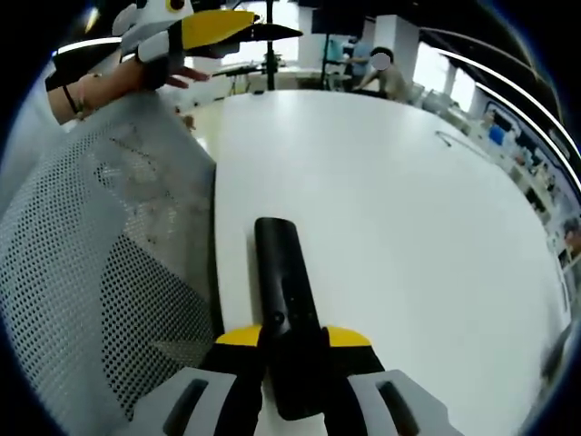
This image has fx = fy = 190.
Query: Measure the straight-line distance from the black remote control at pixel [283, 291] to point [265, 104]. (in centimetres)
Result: 53 cm
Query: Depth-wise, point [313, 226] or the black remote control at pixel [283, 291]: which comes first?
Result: the black remote control at pixel [283, 291]
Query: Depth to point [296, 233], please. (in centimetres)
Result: 15 cm
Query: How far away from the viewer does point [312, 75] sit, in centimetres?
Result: 151 cm
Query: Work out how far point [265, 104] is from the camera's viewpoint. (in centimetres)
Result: 45 cm
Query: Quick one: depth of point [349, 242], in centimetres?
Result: 17 cm
